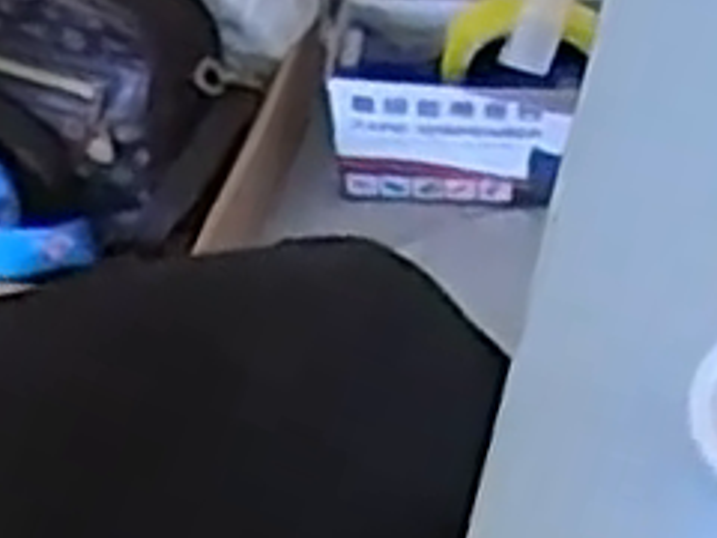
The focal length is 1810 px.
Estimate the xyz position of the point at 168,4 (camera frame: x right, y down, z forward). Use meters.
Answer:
(-0.105, -0.147, 1.019)

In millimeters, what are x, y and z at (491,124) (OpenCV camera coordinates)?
(77, -84, 1047)

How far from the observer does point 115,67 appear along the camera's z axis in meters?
1.021

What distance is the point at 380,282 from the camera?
461 mm

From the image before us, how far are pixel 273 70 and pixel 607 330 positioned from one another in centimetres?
64.1

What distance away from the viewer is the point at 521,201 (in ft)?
3.578

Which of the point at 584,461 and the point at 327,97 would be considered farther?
the point at 327,97

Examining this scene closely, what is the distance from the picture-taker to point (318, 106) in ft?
3.491

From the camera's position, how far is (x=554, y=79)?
100.9 centimetres

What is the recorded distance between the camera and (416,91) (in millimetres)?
1035

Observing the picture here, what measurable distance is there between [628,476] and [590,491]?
10 millimetres

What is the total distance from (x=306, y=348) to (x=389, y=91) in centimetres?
58.8

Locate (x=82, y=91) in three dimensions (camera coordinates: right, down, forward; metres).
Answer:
(-0.154, -0.100, 1.031)

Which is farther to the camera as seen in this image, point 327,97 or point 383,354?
point 327,97

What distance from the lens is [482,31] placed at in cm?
105.2

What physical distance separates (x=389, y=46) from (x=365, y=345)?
63.6 cm

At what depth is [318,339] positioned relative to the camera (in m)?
0.463

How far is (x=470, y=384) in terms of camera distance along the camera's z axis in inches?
18.26

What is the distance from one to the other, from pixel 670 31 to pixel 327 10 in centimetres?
57.8
